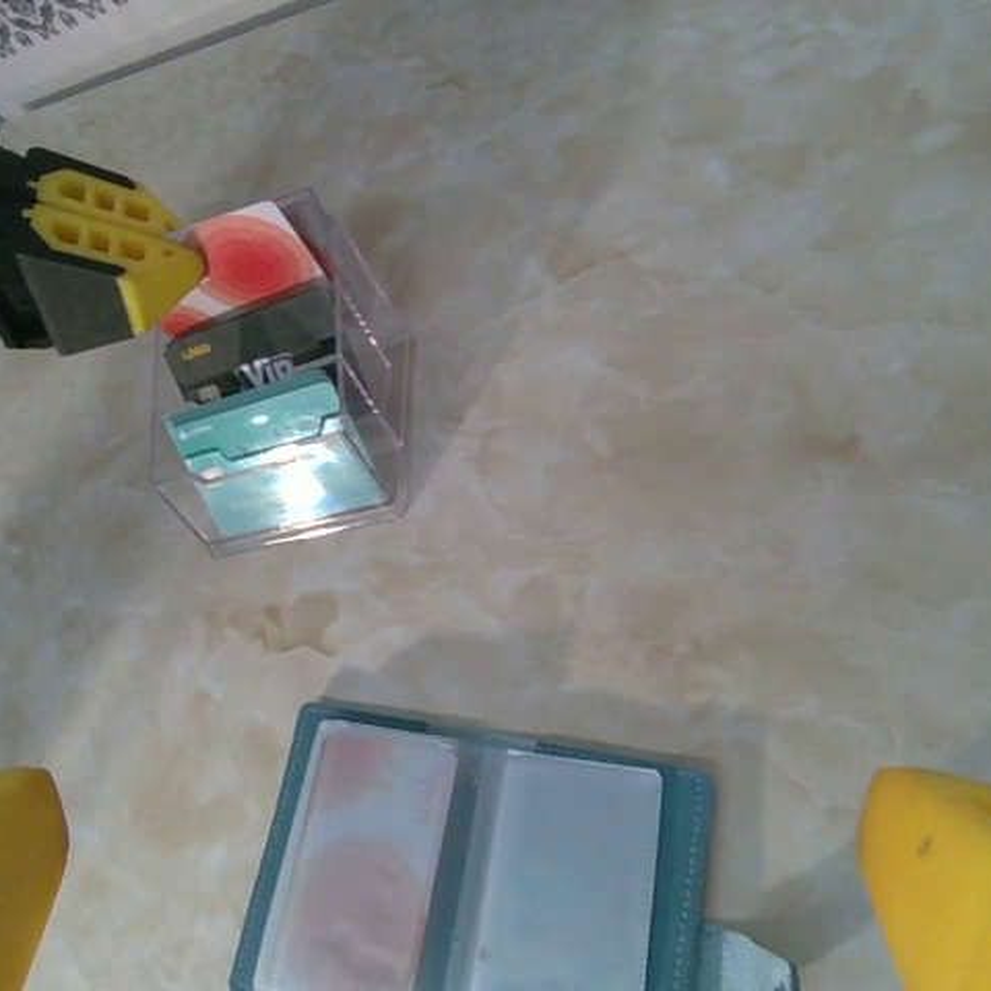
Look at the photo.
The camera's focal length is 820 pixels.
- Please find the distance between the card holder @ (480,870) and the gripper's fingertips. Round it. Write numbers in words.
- nineteen centimetres
